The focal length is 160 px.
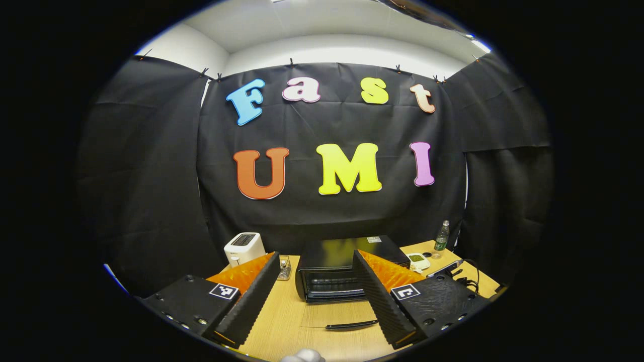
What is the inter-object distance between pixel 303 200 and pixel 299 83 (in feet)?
2.585

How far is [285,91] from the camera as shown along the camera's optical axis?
0.779 m

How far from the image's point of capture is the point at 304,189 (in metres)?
0.794

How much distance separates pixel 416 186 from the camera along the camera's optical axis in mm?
795

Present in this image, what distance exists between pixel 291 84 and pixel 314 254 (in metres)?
0.995

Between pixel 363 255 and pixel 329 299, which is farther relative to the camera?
pixel 329 299

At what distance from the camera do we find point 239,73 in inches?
29.13

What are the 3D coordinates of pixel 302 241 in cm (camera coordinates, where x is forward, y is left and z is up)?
(79.0, 9.5, -34.0)

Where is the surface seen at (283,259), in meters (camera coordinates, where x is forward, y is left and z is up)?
(0.623, 0.164, -0.374)

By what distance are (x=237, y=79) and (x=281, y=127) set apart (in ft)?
1.911

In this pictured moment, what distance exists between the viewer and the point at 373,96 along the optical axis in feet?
2.622

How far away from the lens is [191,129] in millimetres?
625

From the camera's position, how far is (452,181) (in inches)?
31.27

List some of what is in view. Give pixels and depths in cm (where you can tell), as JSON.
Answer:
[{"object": "oven", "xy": [347, 274]}, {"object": "small glass jar", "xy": [284, 268]}, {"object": "white toaster", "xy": [243, 247], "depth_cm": 52.5}]

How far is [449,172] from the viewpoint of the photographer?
797 millimetres

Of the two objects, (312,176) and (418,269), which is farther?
(312,176)

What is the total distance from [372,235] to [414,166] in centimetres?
49.5

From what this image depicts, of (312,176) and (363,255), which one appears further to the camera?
(312,176)
